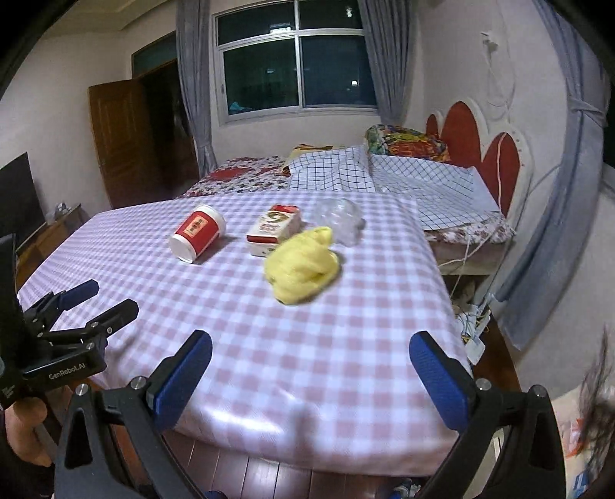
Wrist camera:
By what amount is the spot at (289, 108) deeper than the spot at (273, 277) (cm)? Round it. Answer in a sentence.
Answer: The spot at (289, 108) is more remote from the camera than the spot at (273, 277) by 173 cm.
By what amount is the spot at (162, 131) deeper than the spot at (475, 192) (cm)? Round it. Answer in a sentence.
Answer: The spot at (162, 131) is more remote from the camera than the spot at (475, 192) by 127 cm.
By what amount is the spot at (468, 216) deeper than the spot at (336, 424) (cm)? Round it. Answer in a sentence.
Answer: The spot at (468, 216) is more remote from the camera than the spot at (336, 424) by 74 cm.
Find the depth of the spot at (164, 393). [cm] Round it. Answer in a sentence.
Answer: Relative to the camera, the spot at (164, 393) sits at a depth of 6 cm.
